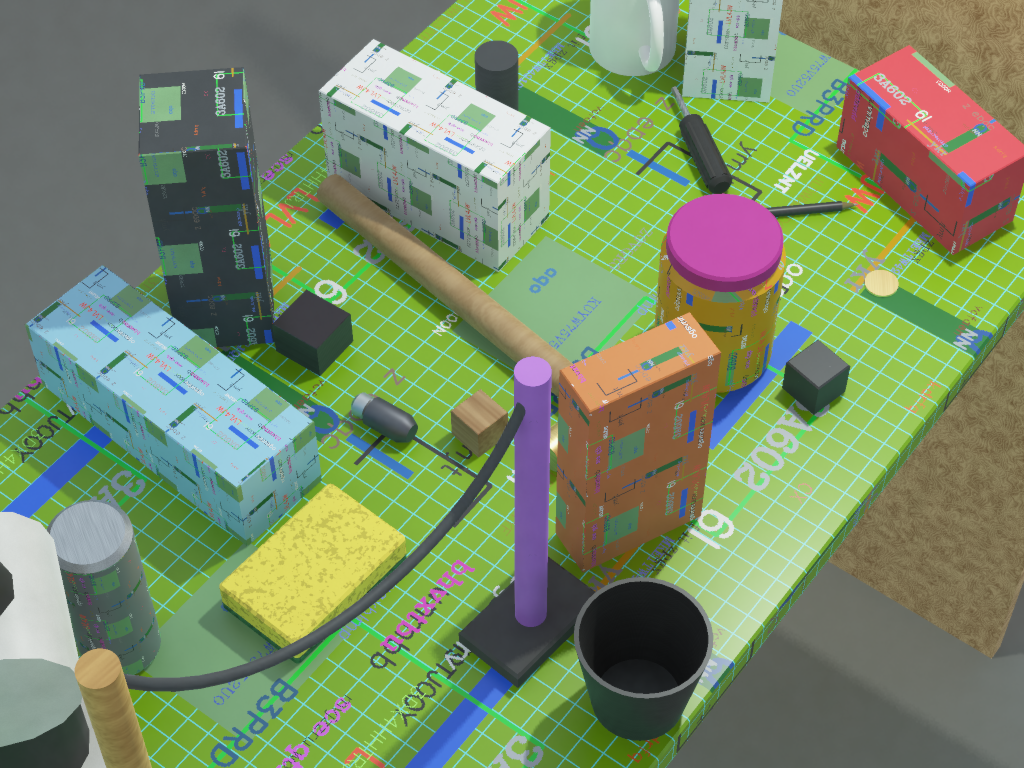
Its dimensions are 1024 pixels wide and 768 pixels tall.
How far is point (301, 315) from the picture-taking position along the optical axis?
4.930ft

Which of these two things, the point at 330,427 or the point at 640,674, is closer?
the point at 640,674

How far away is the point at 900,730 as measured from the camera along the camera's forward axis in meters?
2.31

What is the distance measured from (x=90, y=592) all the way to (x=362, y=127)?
438 millimetres

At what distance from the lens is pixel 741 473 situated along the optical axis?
1.46m

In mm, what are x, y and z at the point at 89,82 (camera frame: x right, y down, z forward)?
(-581, -414, 2909)

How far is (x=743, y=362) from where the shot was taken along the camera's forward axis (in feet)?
4.83

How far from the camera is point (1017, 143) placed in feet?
5.06

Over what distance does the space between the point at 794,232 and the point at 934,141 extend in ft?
0.41

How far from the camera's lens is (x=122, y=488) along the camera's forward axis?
1.45 meters

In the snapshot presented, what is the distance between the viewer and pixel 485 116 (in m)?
1.53

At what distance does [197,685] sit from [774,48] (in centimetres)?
78.8

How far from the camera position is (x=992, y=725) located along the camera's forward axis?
230.8 centimetres

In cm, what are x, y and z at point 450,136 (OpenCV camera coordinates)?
(-4.4, -17.7, 151.7)

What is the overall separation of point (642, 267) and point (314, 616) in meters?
0.39

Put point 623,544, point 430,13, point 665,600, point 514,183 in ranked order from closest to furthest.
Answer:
point 665,600 → point 623,544 → point 514,183 → point 430,13

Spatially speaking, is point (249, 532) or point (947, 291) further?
point (947, 291)
